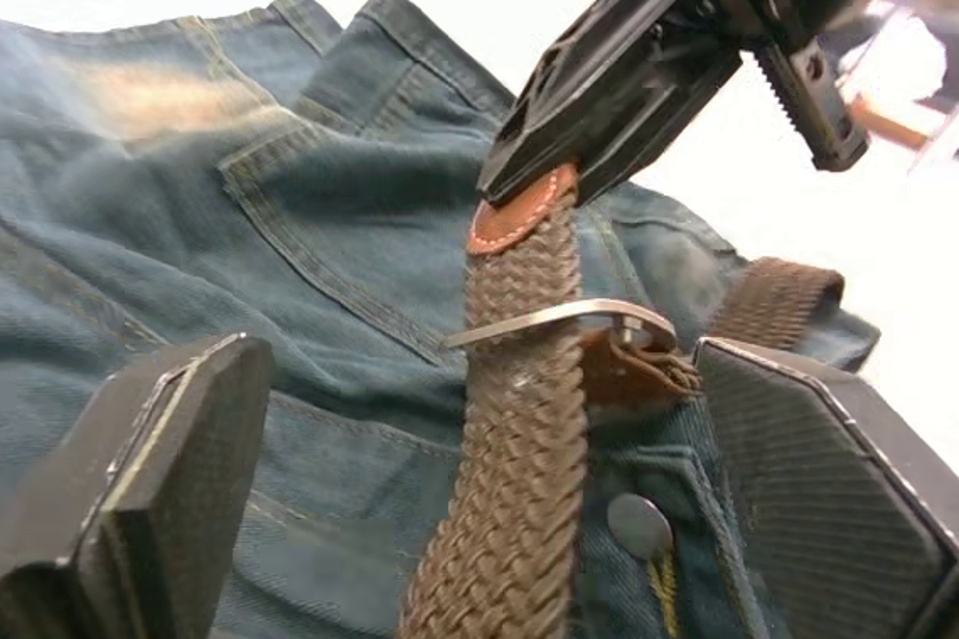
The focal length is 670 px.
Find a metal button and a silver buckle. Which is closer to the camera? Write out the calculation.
Metal button: pixel (641, 528), depth ≈ 16.2 cm
Silver buckle: pixel (637, 326), depth ≈ 14.2 cm
Depths: 14.2 < 16.2
Closer to the camera: silver buckle
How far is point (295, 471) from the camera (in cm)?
18.7
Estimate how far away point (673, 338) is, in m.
0.146
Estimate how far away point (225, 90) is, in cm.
32.1
